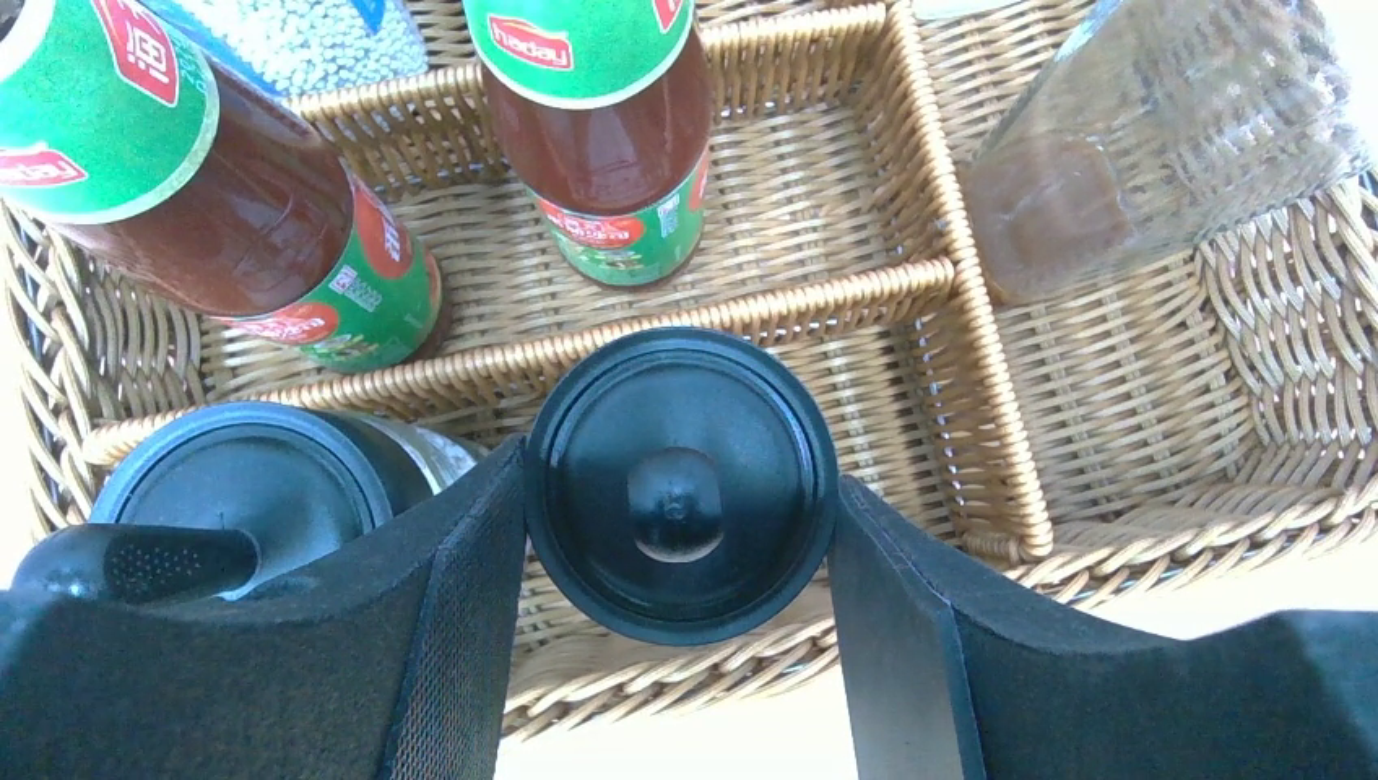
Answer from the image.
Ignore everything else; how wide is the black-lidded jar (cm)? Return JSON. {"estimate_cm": 5.1}
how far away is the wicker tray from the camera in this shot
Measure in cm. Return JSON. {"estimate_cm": 20.6}
